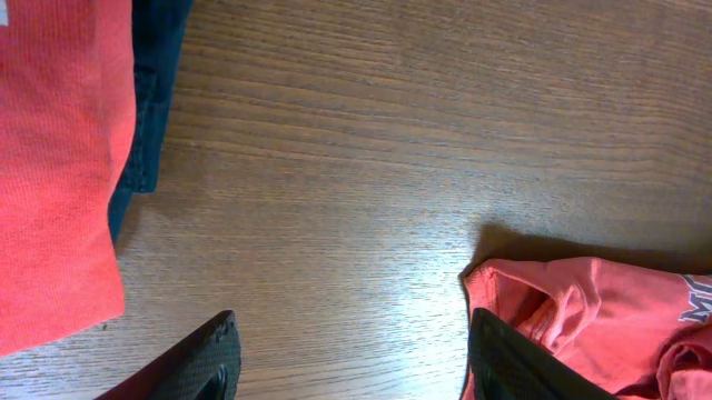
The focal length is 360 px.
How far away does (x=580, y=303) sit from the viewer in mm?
226

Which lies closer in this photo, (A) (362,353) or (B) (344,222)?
(B) (344,222)

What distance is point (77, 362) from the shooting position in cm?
19.8

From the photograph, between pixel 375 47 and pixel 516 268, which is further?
pixel 516 268

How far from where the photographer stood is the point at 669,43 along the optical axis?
0.216 meters

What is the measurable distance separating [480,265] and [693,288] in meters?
0.195

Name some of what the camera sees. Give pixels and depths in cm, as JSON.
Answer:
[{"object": "table", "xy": [367, 146], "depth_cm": 19.4}]

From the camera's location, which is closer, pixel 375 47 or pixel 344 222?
pixel 375 47

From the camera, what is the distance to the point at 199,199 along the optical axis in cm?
18.2

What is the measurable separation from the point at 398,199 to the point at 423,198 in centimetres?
1.5

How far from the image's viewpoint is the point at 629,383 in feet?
1.009

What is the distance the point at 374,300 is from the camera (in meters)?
0.231

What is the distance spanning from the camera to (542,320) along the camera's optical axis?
0.236 meters

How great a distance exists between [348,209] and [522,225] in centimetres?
12.0

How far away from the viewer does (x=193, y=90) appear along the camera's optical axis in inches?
6.47

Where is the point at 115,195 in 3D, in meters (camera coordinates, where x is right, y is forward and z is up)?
(-0.105, 0.155, 0.003)

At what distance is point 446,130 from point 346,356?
160 millimetres

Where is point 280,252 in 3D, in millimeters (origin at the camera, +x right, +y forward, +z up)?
(-43, 204, -29)
